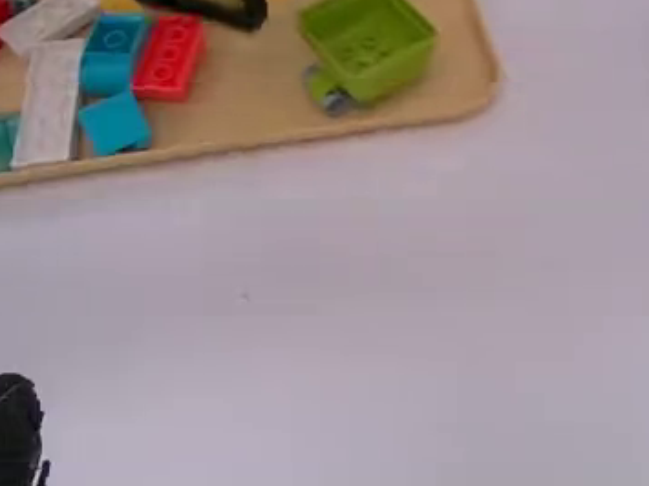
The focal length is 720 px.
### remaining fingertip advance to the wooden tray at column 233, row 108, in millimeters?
337

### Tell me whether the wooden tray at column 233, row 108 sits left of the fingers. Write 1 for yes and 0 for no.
1

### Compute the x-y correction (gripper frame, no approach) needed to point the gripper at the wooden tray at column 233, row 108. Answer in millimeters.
left: 93 / down: 97

